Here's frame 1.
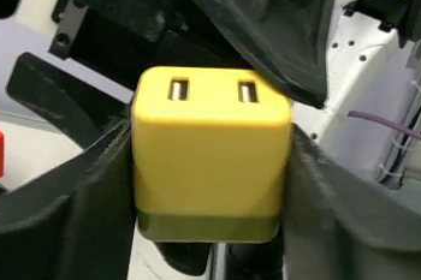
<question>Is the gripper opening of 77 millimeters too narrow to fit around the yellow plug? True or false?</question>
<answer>False</answer>
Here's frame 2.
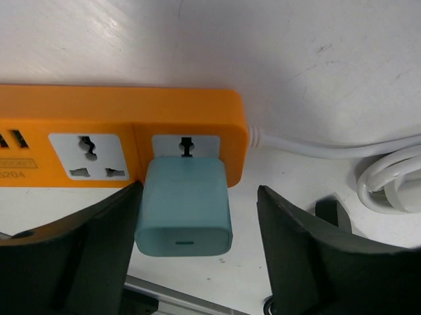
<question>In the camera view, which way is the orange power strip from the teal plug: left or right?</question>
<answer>Left</answer>
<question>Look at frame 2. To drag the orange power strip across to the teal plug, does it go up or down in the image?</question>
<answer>Down</answer>
